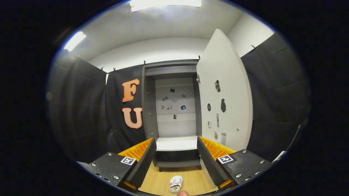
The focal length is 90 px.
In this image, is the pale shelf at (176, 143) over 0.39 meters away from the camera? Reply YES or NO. YES
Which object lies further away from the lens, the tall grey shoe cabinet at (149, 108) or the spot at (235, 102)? Looks like the tall grey shoe cabinet at (149, 108).
